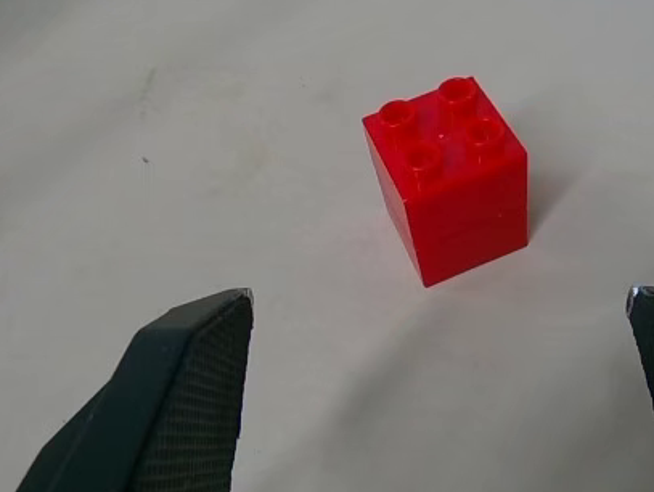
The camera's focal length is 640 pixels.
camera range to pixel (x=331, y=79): 222 mm
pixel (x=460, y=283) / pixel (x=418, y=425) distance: 39 mm
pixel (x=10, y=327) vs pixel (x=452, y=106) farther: pixel (x=10, y=327)
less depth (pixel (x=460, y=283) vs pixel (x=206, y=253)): pixel (x=460, y=283)
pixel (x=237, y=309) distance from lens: 97 mm
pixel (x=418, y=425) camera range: 143 mm
